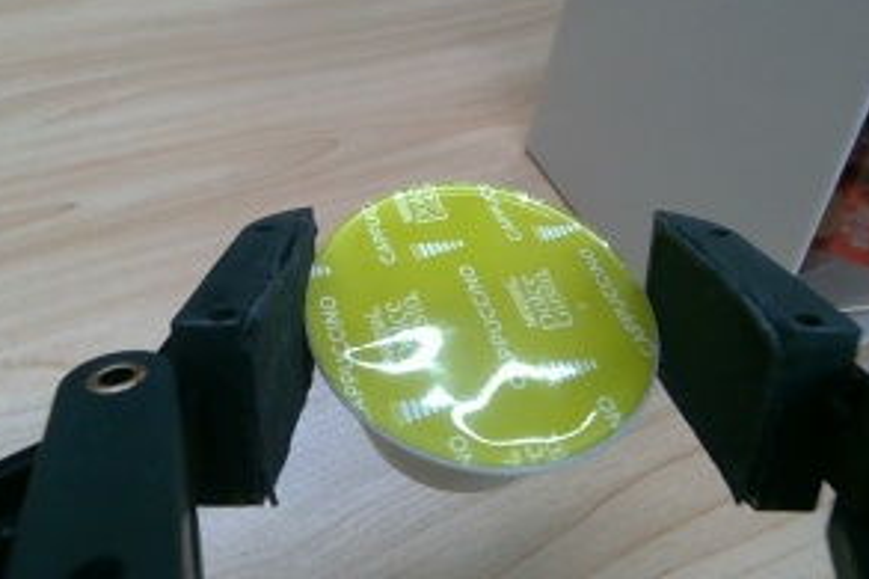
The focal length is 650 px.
**I'm curious how wide the yellow foil lid is.
[A] 0.5 inches
[B] 1.0 inches
[C] 1.9 inches**
C

**Could you estimate how far the yellow foil lid is from the camera?
[A] 5.9 inches
[B] 3.5 inches**
B

